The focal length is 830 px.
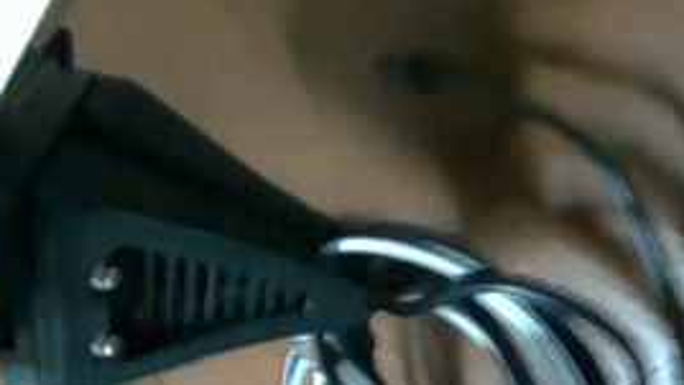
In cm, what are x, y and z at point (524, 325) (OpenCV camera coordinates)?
(4.5, 3.3, 20.1)

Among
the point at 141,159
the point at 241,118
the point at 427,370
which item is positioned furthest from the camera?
the point at 241,118

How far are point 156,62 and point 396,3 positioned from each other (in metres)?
0.14

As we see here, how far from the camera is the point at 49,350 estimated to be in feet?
0.66

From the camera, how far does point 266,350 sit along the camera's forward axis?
1.113ft

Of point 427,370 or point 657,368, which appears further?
point 427,370

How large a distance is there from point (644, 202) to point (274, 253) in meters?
0.09

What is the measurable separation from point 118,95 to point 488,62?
9.8 cm

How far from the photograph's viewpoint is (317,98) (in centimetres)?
29.8

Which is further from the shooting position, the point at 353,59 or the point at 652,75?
the point at 353,59

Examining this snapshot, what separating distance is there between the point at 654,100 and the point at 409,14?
0.290ft

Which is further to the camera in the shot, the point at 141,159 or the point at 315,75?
the point at 315,75

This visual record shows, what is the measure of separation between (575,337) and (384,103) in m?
0.11

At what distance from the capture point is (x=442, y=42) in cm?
25.2

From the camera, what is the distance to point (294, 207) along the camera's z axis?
0.697ft

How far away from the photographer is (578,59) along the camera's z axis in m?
0.22

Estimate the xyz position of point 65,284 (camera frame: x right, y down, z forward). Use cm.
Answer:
(-5.8, 2.0, 19.1)

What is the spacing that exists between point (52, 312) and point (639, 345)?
0.14 metres

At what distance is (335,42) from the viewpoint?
28.7 cm

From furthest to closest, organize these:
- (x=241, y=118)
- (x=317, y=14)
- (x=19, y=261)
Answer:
(x=241, y=118), (x=317, y=14), (x=19, y=261)

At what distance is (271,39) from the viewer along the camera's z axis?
31.4 cm

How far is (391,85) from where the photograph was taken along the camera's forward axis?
0.884 feet

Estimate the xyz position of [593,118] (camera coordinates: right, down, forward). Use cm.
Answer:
(6.6, -2.0, 21.3)
